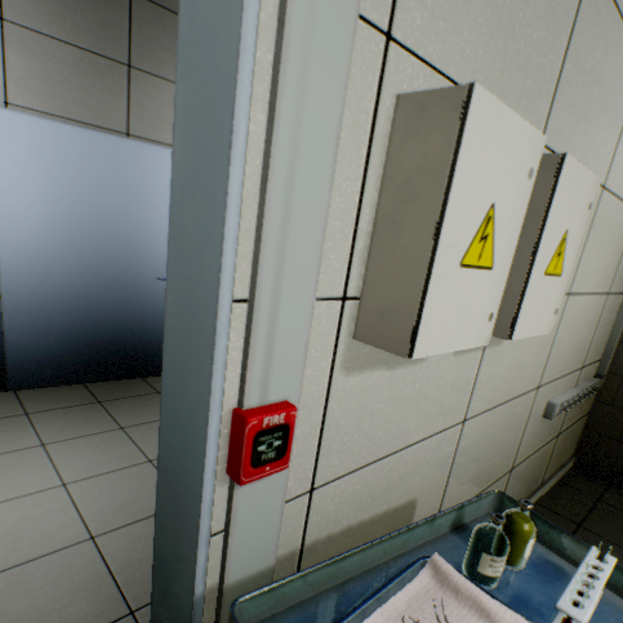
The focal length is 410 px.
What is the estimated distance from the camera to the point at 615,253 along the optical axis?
96.6 inches

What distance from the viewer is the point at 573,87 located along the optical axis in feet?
4.72

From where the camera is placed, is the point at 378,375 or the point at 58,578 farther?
the point at 58,578

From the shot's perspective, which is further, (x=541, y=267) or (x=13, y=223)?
(x=13, y=223)

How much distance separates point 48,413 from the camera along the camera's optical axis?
2993 millimetres

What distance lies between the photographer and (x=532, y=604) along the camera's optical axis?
902mm

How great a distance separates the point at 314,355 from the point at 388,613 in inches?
22.1

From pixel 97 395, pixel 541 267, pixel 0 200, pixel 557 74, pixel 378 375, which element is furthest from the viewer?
pixel 97 395

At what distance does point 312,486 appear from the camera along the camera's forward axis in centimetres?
100

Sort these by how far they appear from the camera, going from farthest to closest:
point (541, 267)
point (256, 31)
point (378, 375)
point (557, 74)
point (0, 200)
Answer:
1. point (0, 200)
2. point (557, 74)
3. point (541, 267)
4. point (378, 375)
5. point (256, 31)

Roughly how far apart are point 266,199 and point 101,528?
81.1 inches

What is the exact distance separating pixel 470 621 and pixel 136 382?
3.56 m

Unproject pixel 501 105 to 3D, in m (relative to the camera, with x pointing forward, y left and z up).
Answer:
(0.83, -0.36, 0.38)

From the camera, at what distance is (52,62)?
308cm

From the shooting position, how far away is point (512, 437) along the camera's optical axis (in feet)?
6.78

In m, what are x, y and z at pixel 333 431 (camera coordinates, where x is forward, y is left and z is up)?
(1.00, -0.05, -0.30)

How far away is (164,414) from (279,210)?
19.6 inches

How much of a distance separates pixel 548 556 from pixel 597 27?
164cm

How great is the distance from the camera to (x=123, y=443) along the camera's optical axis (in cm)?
275

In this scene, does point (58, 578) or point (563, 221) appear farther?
point (58, 578)

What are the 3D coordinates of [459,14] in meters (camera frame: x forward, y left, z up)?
(0.95, -0.31, 0.62)

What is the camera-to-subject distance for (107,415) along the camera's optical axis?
3.09m

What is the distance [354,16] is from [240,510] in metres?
0.92
